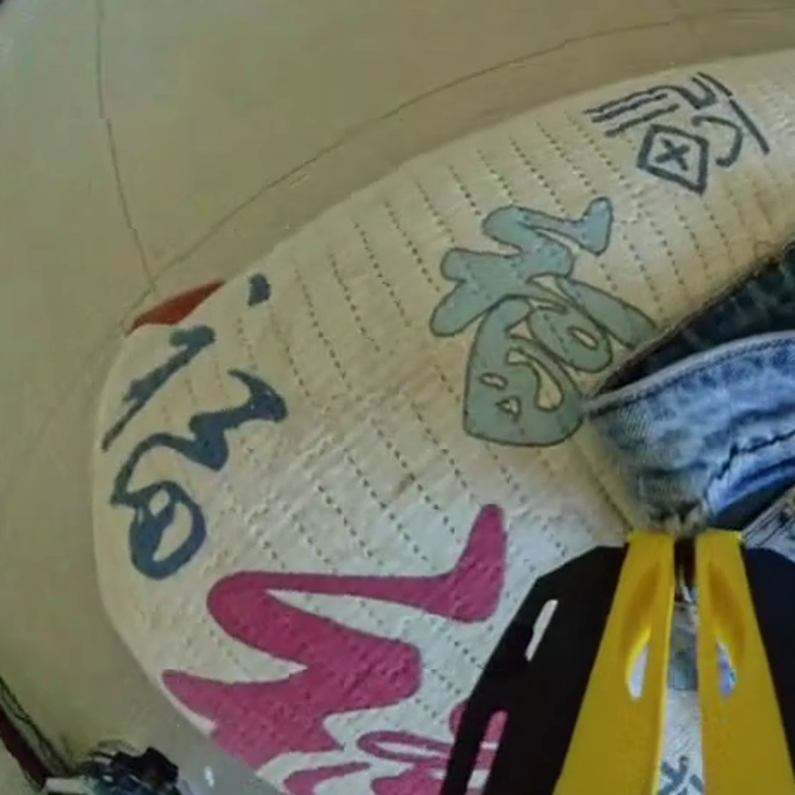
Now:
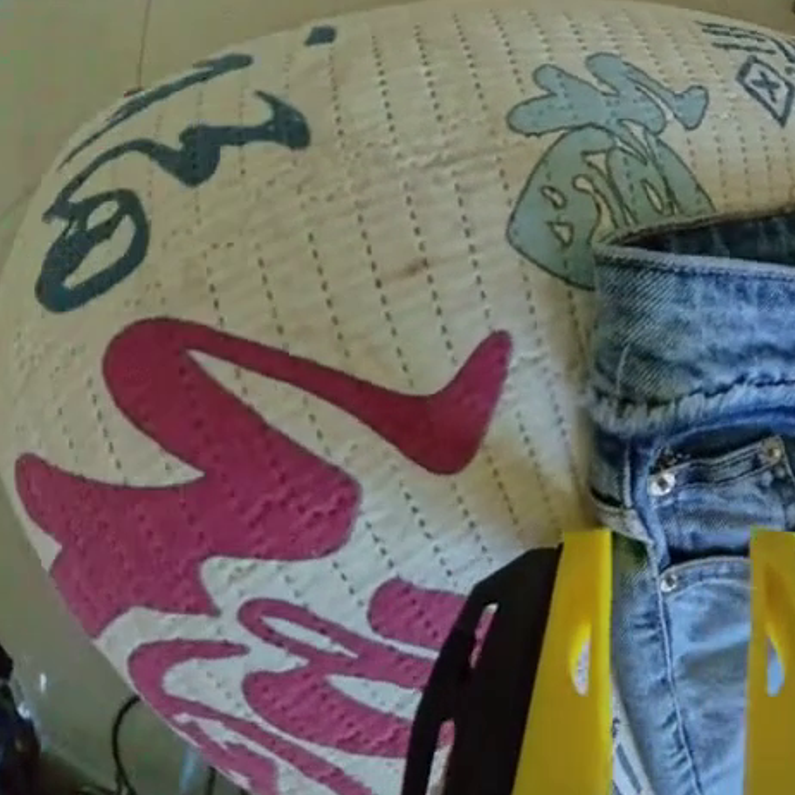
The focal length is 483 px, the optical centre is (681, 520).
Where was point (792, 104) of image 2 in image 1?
[708, 161]
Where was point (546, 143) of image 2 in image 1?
[470, 335]
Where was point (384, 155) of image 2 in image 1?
[347, 402]
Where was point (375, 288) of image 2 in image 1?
[382, 509]
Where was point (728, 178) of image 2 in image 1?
[656, 280]
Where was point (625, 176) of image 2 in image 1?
[551, 332]
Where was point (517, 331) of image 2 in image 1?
[501, 499]
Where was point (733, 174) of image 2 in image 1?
[661, 274]
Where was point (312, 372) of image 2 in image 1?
[359, 582]
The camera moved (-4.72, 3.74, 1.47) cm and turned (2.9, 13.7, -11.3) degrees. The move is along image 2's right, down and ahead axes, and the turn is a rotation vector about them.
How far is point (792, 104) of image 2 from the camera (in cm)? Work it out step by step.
Match in image 1: (708, 161)
Lens distortion: too large to triangulate
Estimated depth ≈ 14.9 cm
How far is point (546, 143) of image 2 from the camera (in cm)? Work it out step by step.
Match in image 1: (470, 335)
Lens distortion: too large to triangulate
Estimated depth ≈ 10.6 cm
